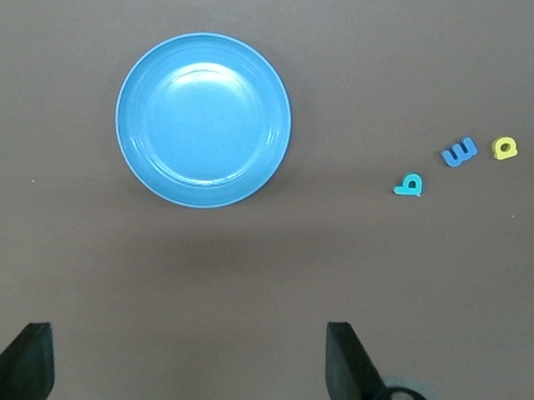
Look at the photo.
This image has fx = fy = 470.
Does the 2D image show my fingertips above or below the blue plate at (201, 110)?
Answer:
Below
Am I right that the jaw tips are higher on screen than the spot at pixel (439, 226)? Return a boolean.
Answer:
False
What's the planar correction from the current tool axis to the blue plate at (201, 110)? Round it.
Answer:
Left by 0.01 meters and up by 0.08 meters
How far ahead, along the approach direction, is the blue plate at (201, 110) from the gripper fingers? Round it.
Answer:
Roughly 0.38 meters
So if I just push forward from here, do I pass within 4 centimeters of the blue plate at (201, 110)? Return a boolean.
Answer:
False
